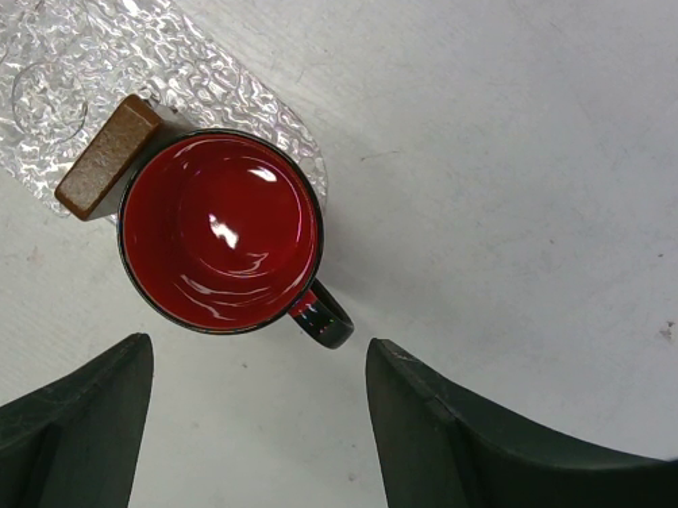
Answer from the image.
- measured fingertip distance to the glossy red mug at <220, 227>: 16.7 cm
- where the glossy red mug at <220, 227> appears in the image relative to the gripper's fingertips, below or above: above
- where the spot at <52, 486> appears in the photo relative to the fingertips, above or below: below
